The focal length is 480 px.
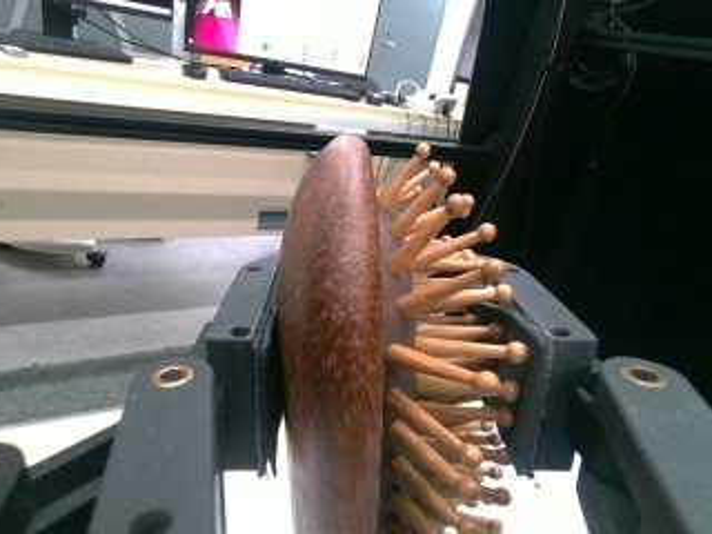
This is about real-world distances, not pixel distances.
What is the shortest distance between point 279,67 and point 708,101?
3.775 ft

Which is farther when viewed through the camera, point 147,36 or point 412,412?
point 147,36

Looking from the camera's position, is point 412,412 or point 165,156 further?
point 165,156

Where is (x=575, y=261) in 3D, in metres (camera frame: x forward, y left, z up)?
(1.401, -0.619, 0.016)

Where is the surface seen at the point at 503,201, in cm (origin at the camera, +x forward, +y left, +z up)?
(133.6, -40.0, 17.8)

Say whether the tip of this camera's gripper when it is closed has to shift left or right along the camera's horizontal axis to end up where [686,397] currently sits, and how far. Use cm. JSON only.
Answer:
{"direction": "right", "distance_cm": 4.3}

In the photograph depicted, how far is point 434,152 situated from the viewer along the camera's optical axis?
121.4cm

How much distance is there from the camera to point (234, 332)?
0.271ft

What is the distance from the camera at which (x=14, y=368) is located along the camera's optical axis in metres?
1.188

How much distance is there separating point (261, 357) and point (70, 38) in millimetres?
1681

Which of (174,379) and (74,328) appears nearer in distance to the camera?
(174,379)

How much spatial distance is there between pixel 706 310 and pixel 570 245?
0.378 meters

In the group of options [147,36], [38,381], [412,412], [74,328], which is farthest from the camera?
[147,36]

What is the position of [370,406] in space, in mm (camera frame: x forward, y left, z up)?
(72, -2, -21)

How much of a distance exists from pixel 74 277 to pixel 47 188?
59.3 cm

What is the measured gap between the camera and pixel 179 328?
1.481 m

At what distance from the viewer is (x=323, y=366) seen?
7.3 cm

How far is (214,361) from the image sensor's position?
79 mm

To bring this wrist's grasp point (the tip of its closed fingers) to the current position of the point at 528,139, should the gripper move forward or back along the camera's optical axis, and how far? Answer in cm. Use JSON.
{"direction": "forward", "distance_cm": 115.9}

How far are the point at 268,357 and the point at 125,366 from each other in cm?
137.9

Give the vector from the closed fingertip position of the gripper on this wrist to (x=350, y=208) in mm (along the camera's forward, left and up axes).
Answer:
(-33, 4, 17)

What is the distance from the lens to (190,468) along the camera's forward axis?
5.5cm

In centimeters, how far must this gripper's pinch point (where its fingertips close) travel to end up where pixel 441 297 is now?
2.3

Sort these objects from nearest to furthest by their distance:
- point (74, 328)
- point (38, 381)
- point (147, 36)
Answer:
point (38, 381), point (74, 328), point (147, 36)

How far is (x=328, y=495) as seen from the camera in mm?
73

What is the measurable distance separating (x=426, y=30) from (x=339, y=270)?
4654 mm

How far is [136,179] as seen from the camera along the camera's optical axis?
120.4cm
